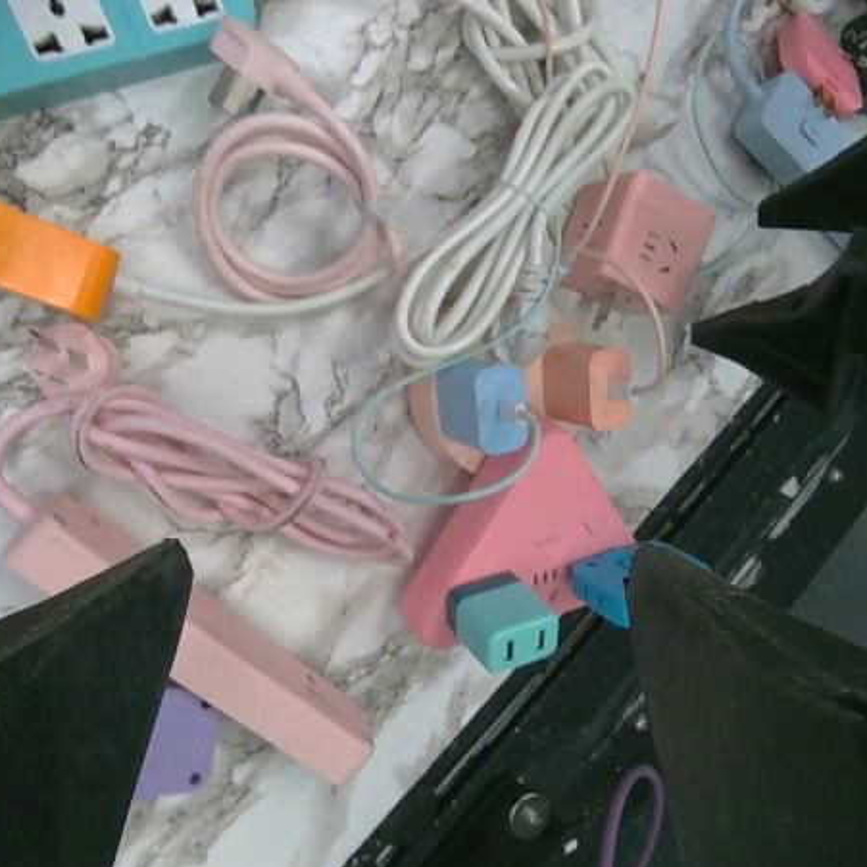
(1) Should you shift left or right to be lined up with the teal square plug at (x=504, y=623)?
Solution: Right
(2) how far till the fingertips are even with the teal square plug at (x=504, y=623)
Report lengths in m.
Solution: ~0.094 m
